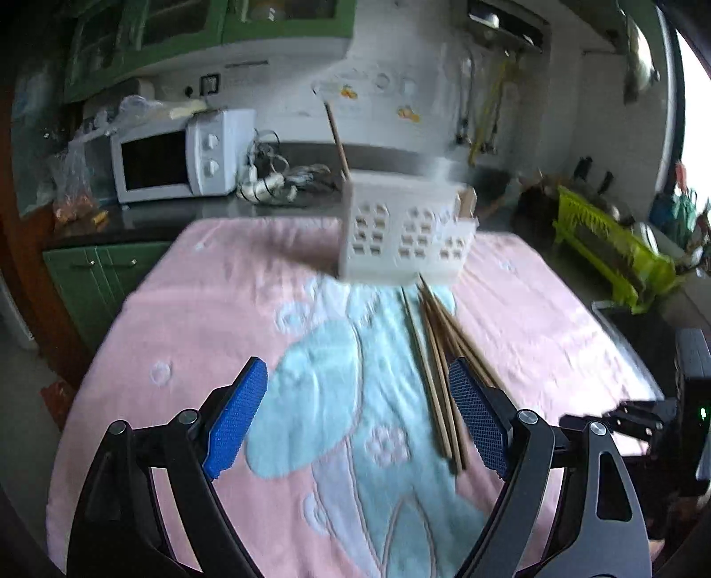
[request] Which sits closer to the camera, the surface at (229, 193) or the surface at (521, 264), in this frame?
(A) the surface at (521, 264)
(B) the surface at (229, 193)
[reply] (A)
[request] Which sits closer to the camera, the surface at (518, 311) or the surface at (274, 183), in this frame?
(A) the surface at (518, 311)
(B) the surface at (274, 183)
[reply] (A)
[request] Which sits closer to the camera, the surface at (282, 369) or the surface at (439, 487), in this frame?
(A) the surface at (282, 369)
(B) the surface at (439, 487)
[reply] (B)
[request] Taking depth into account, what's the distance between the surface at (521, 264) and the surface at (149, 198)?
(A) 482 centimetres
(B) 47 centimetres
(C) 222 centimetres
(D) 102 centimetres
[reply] (D)
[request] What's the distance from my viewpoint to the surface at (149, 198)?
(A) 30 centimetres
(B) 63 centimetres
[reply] (B)
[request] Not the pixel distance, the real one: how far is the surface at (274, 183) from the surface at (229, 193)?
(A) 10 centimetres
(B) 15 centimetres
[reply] (B)
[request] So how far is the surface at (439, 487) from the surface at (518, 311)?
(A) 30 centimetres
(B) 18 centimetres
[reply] (A)
